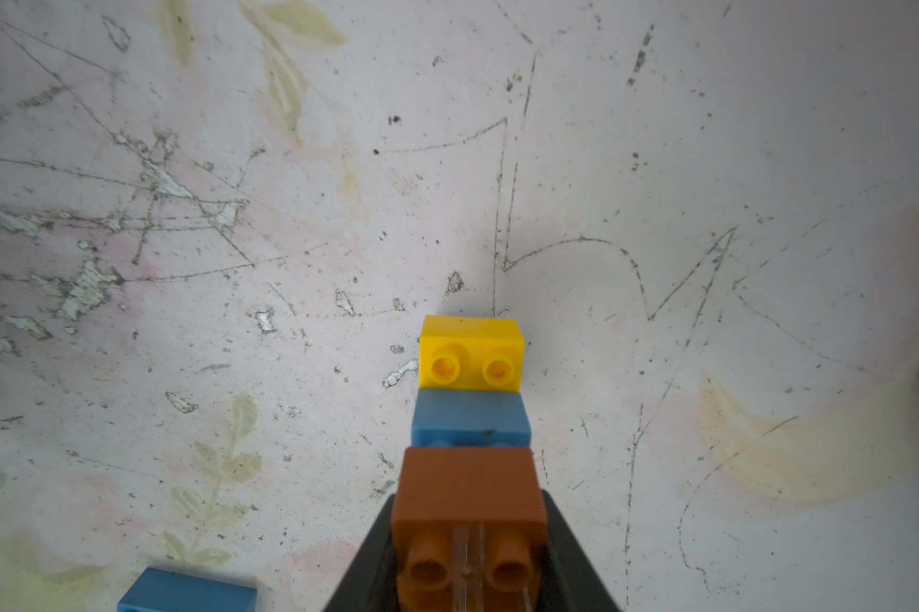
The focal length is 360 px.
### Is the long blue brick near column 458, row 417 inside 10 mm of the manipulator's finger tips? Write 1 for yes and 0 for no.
0

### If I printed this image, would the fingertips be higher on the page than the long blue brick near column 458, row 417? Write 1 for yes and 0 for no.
0

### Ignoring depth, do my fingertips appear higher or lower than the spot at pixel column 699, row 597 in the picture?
higher

